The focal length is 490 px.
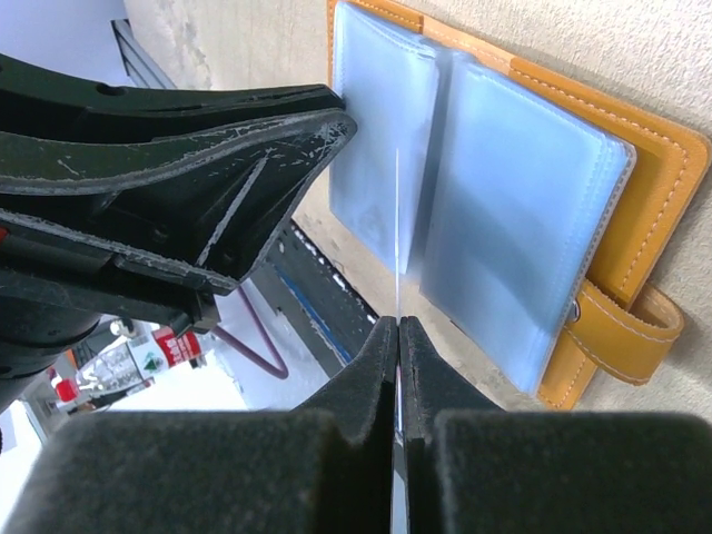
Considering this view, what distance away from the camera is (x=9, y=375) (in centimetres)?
19.5

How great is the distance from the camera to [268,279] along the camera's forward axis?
42.8 centimetres

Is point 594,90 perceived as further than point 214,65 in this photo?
No

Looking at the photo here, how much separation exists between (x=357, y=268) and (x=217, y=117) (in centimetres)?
12.6

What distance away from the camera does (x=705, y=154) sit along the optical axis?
3.72 inches

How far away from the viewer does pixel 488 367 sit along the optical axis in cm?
20.2

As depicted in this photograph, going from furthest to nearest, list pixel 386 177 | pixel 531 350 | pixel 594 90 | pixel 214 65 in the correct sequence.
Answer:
1. pixel 214 65
2. pixel 386 177
3. pixel 531 350
4. pixel 594 90

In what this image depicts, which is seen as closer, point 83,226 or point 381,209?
point 83,226

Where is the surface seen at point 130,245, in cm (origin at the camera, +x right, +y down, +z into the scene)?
(-7.4, -0.7, 16.7)

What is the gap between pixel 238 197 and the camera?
182 mm

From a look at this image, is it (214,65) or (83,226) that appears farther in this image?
(214,65)

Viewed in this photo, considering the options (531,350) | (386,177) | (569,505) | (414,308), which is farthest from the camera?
(414,308)

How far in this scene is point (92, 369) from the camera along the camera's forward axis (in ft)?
2.400

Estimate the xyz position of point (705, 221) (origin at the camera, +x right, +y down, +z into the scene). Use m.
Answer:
(0.081, -0.010, 0.103)

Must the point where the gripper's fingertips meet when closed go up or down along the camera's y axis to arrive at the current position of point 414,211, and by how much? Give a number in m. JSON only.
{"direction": "up", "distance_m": 0.038}

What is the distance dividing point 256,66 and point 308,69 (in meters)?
0.069

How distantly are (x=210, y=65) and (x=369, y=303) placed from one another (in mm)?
224

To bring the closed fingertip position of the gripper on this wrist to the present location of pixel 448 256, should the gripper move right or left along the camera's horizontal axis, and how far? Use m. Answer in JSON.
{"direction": "right", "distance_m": 0.021}

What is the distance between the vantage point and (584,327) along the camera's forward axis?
12.7 centimetres

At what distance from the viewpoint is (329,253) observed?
30.8 centimetres

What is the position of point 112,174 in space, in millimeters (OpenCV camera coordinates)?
(-71, -27, 149)

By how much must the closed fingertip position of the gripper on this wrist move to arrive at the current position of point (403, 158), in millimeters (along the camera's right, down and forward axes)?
(4, -57, 24)

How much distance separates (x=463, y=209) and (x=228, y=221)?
0.091 metres

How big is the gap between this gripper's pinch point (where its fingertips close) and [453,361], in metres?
0.087

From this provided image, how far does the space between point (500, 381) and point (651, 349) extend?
0.089 m

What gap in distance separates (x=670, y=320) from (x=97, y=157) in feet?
0.546

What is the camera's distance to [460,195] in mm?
157
